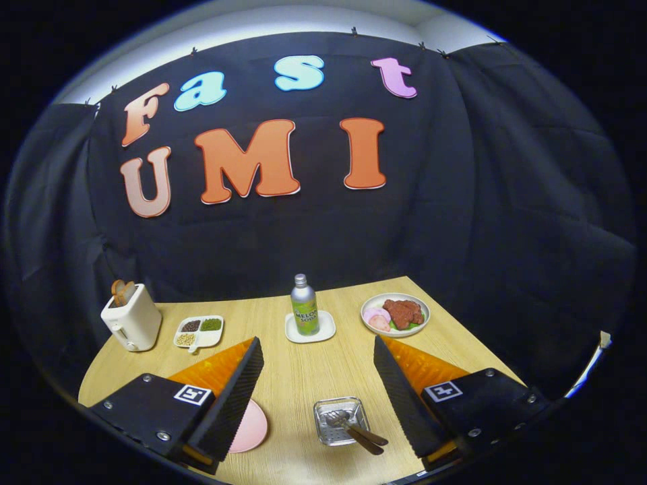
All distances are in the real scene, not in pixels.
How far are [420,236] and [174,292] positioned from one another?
110.0cm

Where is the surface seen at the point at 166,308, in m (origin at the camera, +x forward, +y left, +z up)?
(0.656, 0.605, -0.283)

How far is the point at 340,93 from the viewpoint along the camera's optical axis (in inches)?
24.65

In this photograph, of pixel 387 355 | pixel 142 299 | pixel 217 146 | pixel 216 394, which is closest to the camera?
pixel 216 394

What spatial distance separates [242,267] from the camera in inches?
31.18

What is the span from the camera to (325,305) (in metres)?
0.67

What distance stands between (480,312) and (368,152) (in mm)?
912

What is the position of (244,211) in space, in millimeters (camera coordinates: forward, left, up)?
(729, 275, 127)

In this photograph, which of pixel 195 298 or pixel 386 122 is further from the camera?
pixel 195 298

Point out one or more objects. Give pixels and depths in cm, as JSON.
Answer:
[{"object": "small white tray", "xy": [325, 329], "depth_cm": 53.9}]

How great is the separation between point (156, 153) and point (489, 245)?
1399mm

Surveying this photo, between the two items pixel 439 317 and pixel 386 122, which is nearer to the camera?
pixel 439 317

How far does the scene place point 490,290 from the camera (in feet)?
2.36

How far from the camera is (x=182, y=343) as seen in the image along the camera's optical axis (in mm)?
454

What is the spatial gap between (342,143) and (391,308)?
62.9cm

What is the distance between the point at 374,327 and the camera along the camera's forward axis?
1.666 feet

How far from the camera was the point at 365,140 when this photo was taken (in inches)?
27.51

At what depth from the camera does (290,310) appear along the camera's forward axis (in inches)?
25.59
